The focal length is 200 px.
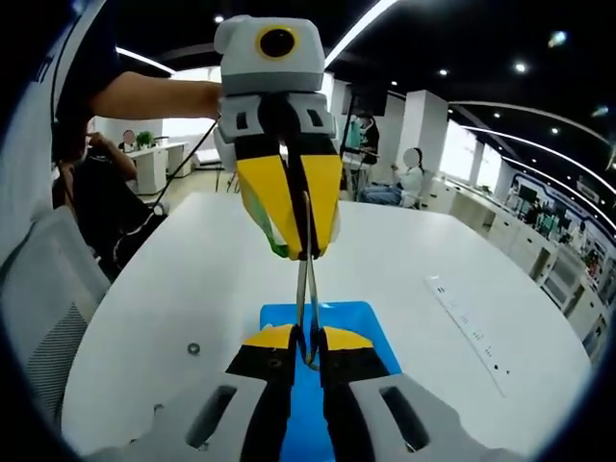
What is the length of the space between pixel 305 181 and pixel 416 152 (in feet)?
8.250

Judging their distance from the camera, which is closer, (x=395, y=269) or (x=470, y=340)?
(x=470, y=340)

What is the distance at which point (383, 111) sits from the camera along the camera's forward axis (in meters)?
1.396

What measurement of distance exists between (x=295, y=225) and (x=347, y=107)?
2.063 meters

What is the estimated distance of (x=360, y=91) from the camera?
144.2 cm

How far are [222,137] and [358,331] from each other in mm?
233

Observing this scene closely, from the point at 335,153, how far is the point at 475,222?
11.428 feet

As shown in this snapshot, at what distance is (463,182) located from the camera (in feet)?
13.428

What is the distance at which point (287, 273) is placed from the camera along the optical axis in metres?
0.331

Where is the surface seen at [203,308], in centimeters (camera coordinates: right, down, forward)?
(-14.2, 9.7, 23.3)

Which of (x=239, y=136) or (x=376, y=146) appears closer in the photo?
(x=239, y=136)

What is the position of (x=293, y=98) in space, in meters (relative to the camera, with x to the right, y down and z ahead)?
(-0.012, -0.098, 0.122)

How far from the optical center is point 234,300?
258 mm

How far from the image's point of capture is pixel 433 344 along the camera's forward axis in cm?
22.1

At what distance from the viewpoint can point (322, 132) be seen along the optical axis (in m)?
0.106

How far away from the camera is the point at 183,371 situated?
0.148 m

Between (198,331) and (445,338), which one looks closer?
(198,331)

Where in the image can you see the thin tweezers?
(304, 264)
